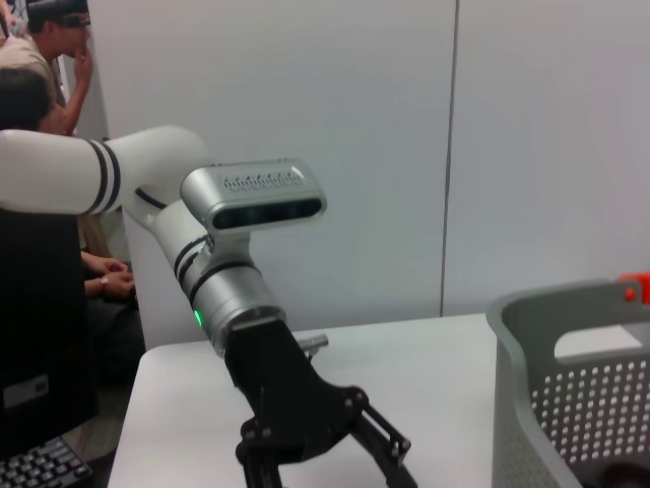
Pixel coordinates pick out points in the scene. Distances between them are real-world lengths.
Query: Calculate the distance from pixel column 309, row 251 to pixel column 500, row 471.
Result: 407 mm.
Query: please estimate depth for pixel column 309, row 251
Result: 787 mm.
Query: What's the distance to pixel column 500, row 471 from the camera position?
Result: 440 mm.
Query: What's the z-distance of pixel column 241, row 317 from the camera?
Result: 434 mm.
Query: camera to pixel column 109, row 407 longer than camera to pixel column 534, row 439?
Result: Yes.
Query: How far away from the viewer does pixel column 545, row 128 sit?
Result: 762 mm.
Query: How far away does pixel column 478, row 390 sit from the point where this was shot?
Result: 648 mm.
